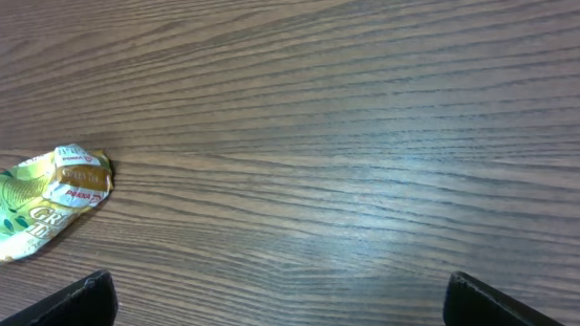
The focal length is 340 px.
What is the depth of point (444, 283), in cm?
19.6
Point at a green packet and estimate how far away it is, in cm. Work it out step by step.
Location: (9, 213)
Endpoints: (7, 170), (43, 244)
Size in the image = sqrt((43 - 7)**2 + (244 - 170)**2) = 82 px
Real size ~ 6.3 cm
Depth = focal length * real size / size in the image = 340 * 6.3 / 82 = 26.1 cm
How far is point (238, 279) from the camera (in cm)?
23.3
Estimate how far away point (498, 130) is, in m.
0.20
